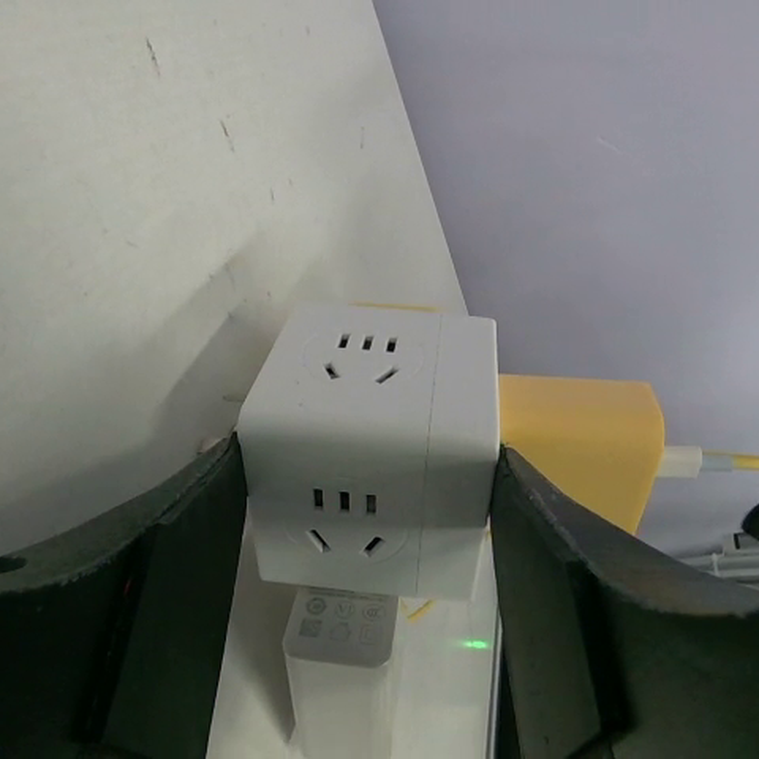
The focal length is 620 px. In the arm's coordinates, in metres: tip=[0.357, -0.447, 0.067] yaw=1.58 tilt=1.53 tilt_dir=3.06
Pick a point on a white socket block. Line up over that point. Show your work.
White socket block: pixel (369, 427)
Going straight down, the gripper lands at: (371, 457)
Error right in the picture ≈ -0.017 m
Error up in the picture ≈ -0.003 m
Picture right, in the arm's axes = (cos(yaw), sin(yaw)) = (cos(1.58), sin(1.58)) = (-0.009, 1.000)
Picture up, in the arm's axes = (-sin(yaw), cos(yaw)) = (-1.000, -0.009)
Move = error right · picture right + error up · picture up = -0.017 · (-0.009, 1.000) + (-0.003) · (-1.000, -0.009) = (0.003, -0.017) m
Target = tip + move = (0.357, -0.447) + (0.003, -0.017) = (0.360, -0.464) m
Distance to move = √(0.003² + (-0.017)²) = 0.017 m
Lined up before moving (within 0.02 m)? 0.017 < 0.02, so yes
